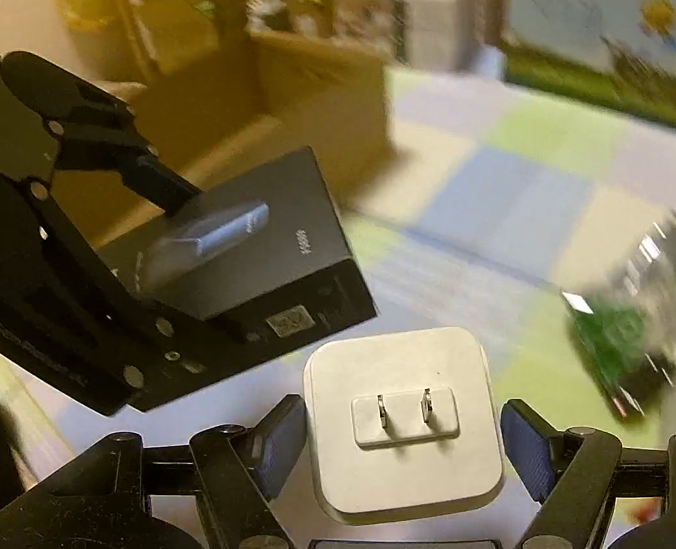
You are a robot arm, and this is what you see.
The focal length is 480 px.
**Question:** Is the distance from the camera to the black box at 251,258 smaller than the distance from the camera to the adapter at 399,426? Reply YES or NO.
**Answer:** NO.

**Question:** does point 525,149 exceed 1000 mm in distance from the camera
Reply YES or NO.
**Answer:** NO.

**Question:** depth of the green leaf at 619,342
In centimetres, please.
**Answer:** About 31.4 cm from the camera.

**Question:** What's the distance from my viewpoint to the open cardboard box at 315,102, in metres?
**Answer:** The open cardboard box at 315,102 sits about 0.403 m away.

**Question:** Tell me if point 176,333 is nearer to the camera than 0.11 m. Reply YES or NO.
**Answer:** NO.

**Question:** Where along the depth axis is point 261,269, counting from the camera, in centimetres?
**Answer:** About 18.1 cm from the camera.

